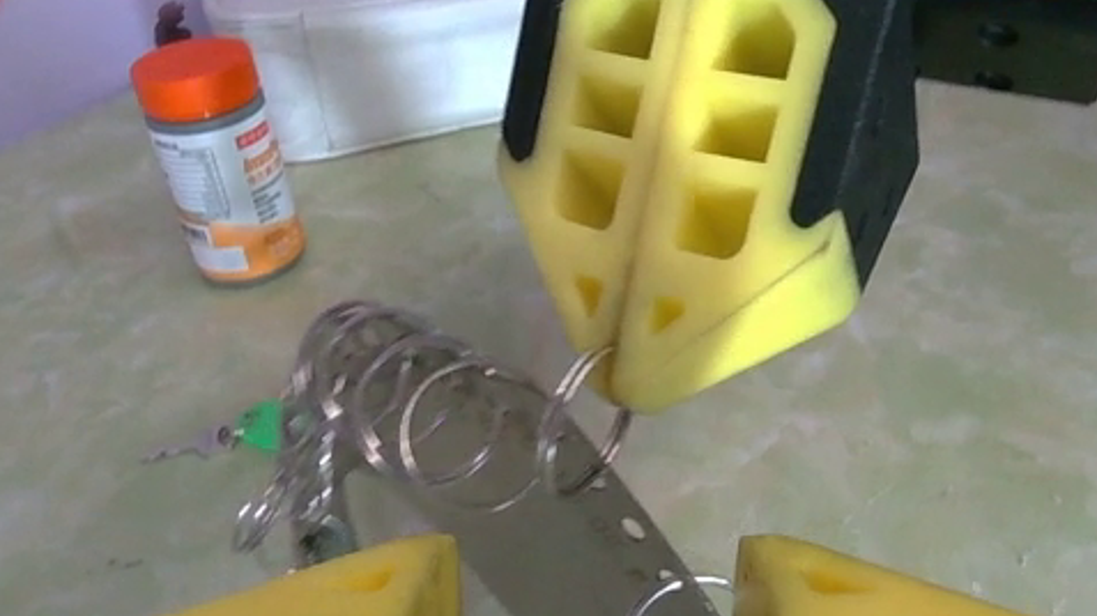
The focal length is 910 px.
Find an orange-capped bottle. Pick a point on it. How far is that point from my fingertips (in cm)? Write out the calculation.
Where the fingertips would meet: at (594, 523), depth ~ 9.5 cm
Orange-capped bottle: at (217, 162), depth ~ 39.7 cm
Ahead = object depth - fingertip depth = 39.7 - 9.5 = 30.2 cm
Right of the fingertips ~ -16.3 cm
Down from the fingertips ~ -6.4 cm
Straight-line distance = sqrt(ahead**2 + right**2 + down**2) = sqrt(30.2**2 + (-16.3)**2 + (-6.4)**2) = 34.9 cm
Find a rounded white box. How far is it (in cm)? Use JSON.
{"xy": [389, 1], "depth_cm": 51.2}
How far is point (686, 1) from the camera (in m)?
0.12
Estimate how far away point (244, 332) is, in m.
0.41
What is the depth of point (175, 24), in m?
0.70
